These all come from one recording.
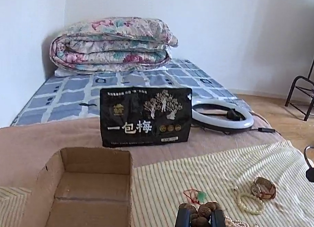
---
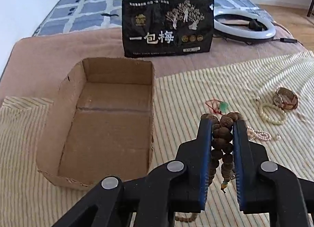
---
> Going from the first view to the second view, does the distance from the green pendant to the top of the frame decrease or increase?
decrease
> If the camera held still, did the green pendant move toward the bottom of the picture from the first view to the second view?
no
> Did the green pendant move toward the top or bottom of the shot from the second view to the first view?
bottom
